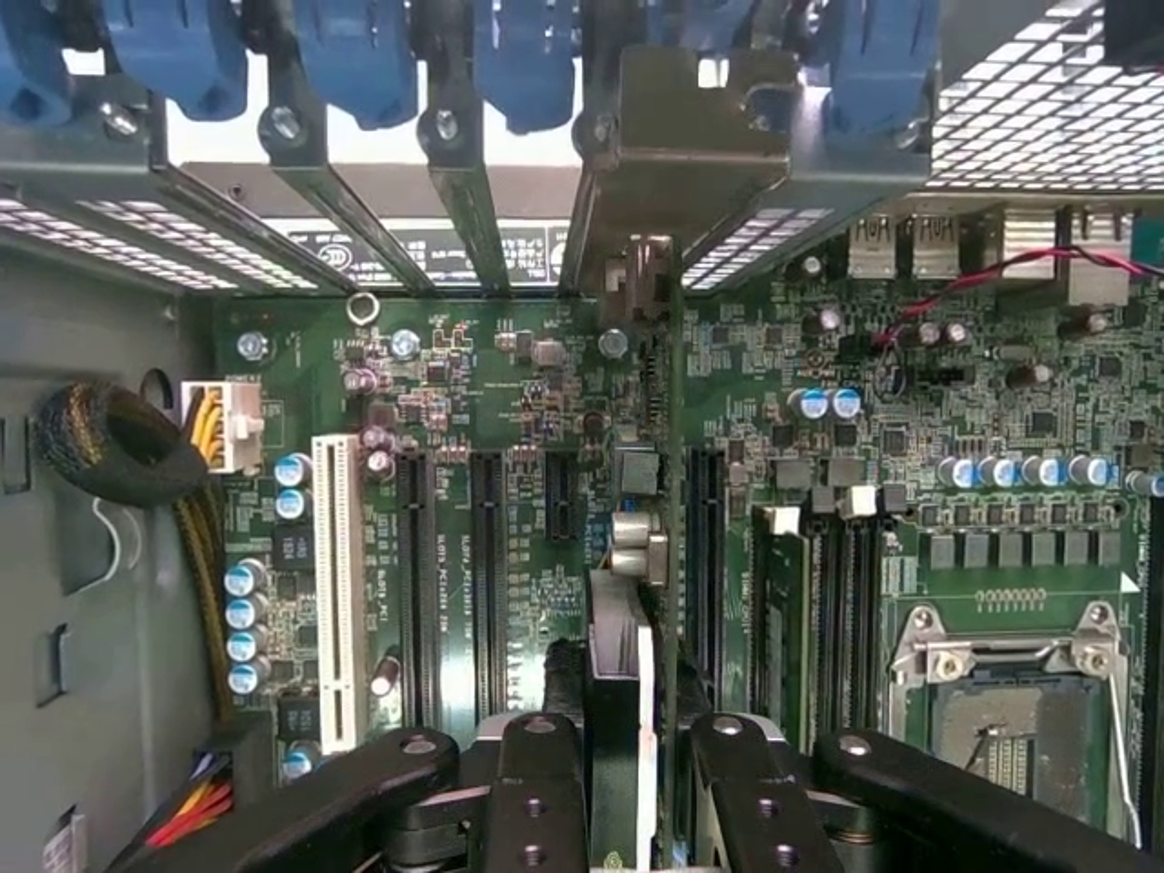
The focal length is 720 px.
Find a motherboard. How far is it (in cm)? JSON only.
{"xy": [912, 531], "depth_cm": 21.1}
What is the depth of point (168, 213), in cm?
11.3
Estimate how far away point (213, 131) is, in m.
0.091
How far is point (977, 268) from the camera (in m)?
0.188
